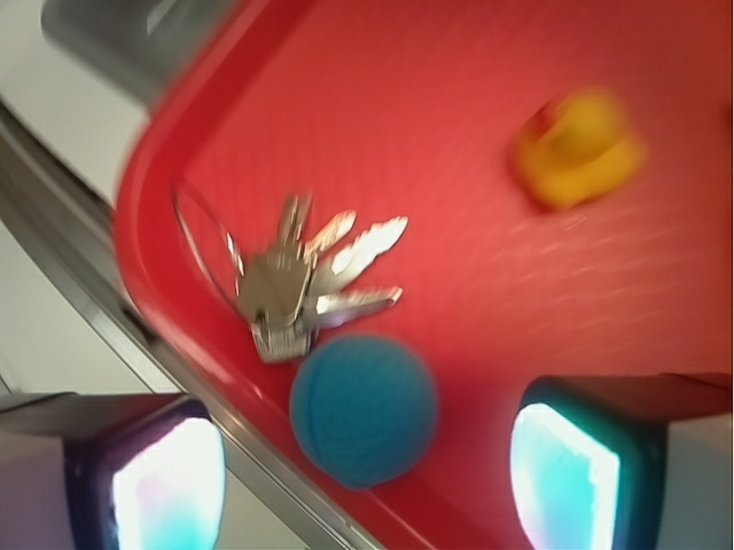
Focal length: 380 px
Does this frame include the blue ball? True or false?
true
Give the pixel coordinates of the yellow duck. Not visible? Then just say "skip".
column 576, row 148
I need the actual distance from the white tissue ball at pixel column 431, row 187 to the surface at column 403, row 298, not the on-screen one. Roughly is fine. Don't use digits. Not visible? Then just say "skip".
skip
